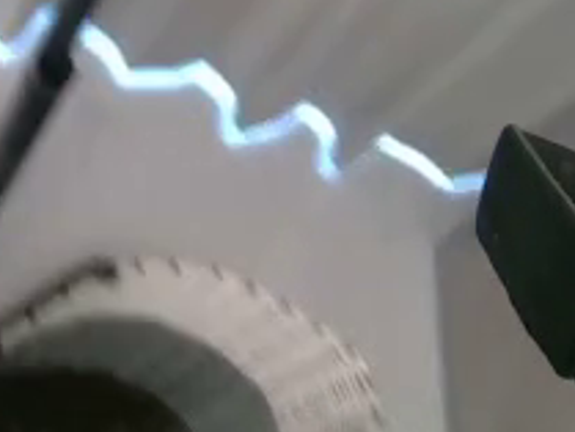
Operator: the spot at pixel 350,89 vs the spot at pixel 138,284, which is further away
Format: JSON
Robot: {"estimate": "spot at pixel 350,89"}
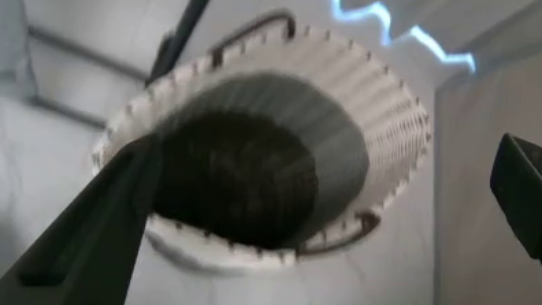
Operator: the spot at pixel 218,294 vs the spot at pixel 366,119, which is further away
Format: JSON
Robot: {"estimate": "spot at pixel 218,294"}
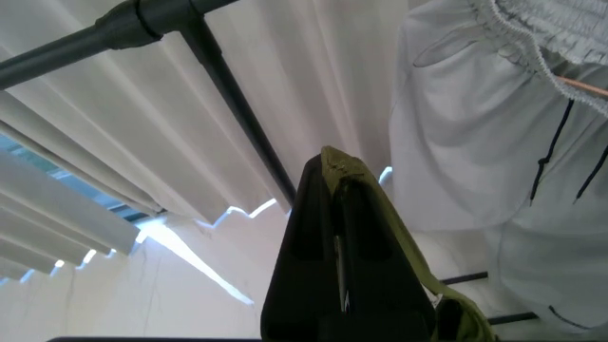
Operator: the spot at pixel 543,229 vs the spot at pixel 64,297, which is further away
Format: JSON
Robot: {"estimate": "spot at pixel 64,297"}
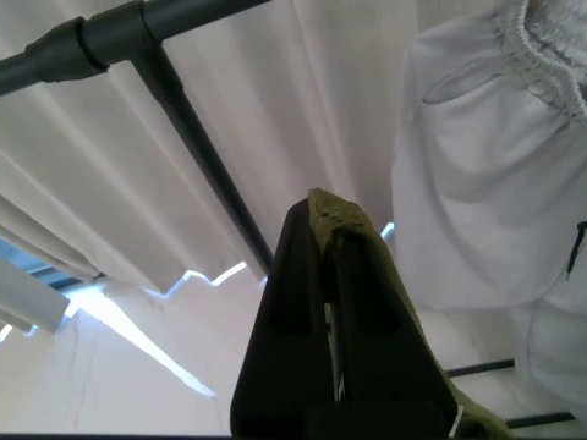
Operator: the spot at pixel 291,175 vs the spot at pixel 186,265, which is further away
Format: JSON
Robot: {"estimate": "spot at pixel 186,265"}
